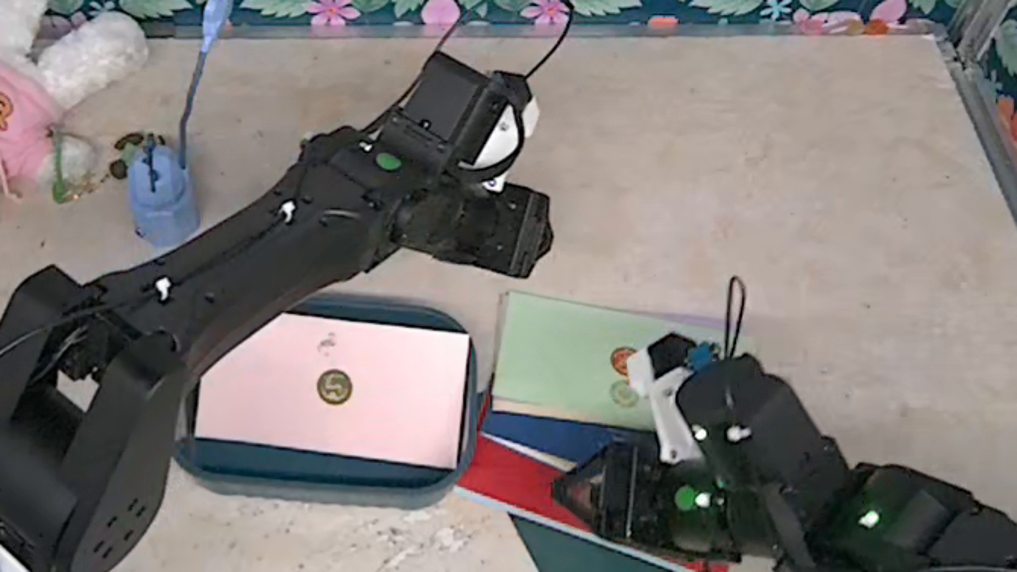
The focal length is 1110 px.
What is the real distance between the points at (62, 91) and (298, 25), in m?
0.283
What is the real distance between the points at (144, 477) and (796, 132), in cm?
84.3
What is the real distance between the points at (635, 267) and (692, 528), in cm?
35.8
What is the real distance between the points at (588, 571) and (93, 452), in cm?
50.7
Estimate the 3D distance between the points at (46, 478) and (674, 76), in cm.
85.8
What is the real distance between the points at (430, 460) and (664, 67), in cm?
52.7
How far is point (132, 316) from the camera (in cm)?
53.1
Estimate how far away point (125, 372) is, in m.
0.501
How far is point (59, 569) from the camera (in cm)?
51.2
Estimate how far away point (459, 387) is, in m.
0.911
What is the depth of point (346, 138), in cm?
69.3
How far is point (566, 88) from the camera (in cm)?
118.5
